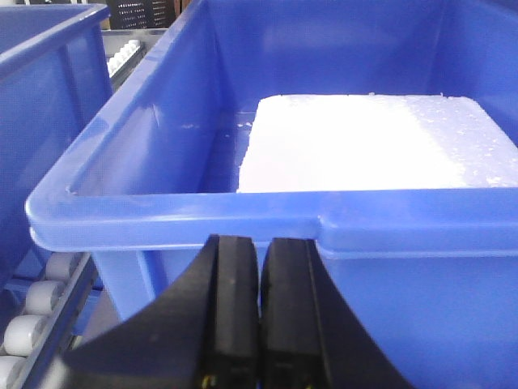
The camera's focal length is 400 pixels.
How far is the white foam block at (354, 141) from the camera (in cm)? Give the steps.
True span ≈ 24.0 cm
Edges: (249, 144), (507, 138)
Span in pixels = √((507 − 249)² + (144 − 138)²) = 258 px
Depth = focal length × true span / span in pixels = 400 × 24.0 / 258 = 37.2 cm
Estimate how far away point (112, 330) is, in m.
0.072
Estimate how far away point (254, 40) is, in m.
0.559
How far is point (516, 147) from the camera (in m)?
0.361
